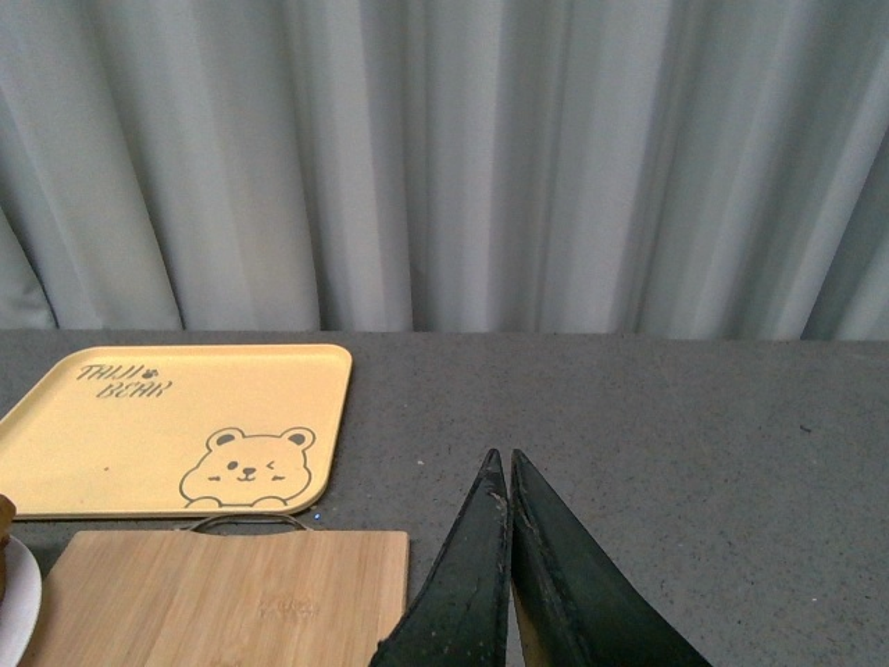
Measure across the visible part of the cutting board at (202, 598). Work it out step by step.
Actual size ≈ 22.8 cm
Edges: (43, 598), (404, 598)
Size in pixels = 404 - 43 = 361 px
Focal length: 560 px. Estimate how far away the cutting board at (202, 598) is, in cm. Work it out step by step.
Distance = focal length × actual size / size in pixels = 560 × 22.8 / 361 = 35.4 cm
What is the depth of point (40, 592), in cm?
33.6
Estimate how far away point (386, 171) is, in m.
0.559
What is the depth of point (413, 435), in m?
0.497
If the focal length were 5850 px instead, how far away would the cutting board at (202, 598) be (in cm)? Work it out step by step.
Distance = focal length × actual size / size in pixels = 5850 × 22.8 / 361 = 369.5 cm
